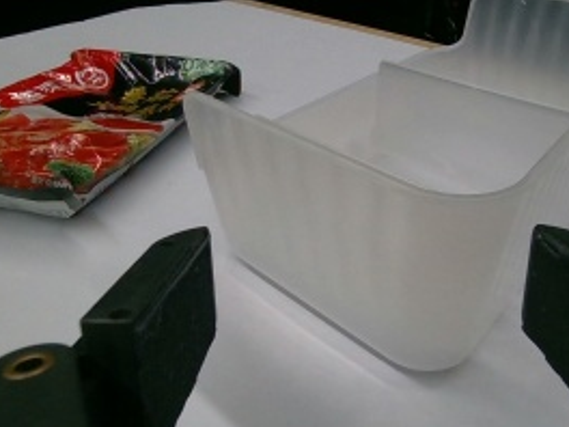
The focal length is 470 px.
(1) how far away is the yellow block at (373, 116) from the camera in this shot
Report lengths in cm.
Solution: Not in this picture
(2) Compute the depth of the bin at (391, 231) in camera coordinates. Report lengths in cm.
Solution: 13.2
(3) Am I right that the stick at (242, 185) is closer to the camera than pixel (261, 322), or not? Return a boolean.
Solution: Not visible
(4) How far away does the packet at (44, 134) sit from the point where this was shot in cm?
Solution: 27.7
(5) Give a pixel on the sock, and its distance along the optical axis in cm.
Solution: No sock in this image
